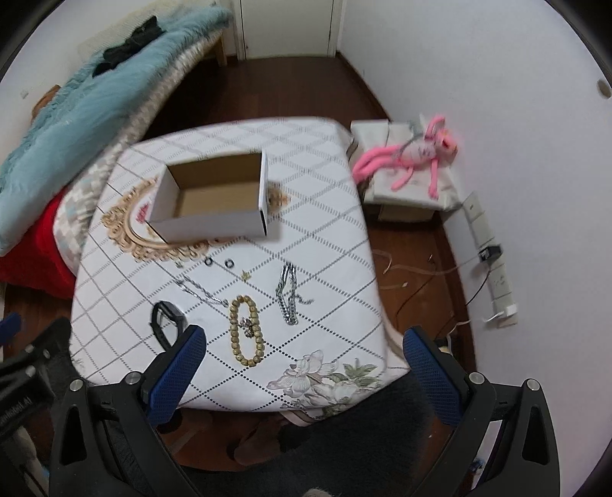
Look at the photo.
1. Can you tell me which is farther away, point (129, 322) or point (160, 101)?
Point (160, 101)
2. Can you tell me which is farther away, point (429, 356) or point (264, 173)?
Point (264, 173)
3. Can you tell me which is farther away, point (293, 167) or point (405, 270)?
Point (405, 270)
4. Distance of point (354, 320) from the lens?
12.5 inches
